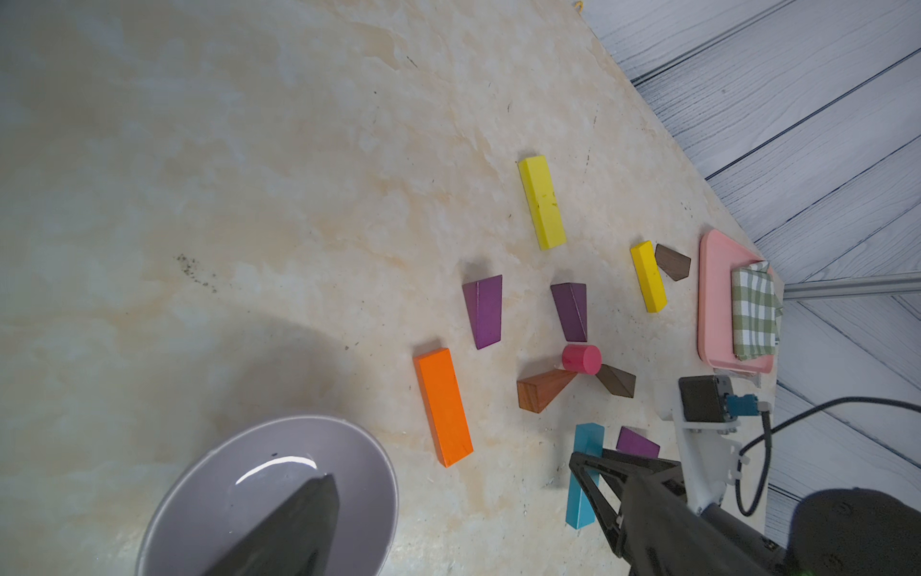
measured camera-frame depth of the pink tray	58.4 cm
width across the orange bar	3.1 cm
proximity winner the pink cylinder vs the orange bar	The orange bar
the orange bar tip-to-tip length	8.9 cm
